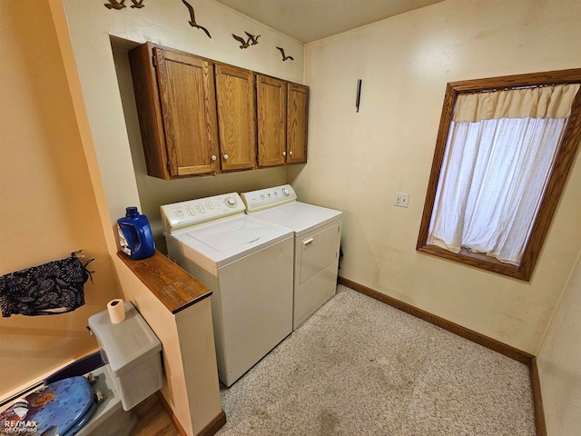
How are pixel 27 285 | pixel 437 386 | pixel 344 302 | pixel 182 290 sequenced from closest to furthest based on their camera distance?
pixel 182 290, pixel 27 285, pixel 437 386, pixel 344 302

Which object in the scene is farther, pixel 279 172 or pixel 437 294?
pixel 279 172

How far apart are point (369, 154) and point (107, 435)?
2.47m

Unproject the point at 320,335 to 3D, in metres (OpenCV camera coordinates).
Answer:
(0.25, 0.96, 1.96)

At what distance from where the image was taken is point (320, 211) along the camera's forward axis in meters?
2.24

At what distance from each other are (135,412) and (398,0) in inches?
118

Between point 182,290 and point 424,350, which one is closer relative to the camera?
point 182,290

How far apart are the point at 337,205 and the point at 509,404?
5.94 feet

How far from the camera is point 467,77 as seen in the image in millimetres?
1570

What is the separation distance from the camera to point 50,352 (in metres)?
1.51

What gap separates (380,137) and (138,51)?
177cm

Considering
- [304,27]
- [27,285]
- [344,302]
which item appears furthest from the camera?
[344,302]

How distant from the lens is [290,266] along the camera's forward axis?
5.73ft

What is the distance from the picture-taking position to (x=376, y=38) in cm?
186

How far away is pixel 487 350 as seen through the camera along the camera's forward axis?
1840mm

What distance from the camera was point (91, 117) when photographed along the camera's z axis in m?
1.18

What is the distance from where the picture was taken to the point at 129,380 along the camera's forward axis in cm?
111

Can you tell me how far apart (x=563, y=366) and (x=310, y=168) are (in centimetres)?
220

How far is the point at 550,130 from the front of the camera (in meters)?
1.39

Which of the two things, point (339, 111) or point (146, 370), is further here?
point (339, 111)

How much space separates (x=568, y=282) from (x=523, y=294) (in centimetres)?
25

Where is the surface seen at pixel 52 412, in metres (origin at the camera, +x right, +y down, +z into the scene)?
(-1.07, 0.87, 1.07)

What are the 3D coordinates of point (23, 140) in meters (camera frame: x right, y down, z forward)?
(-1.38, -0.40, 1.24)
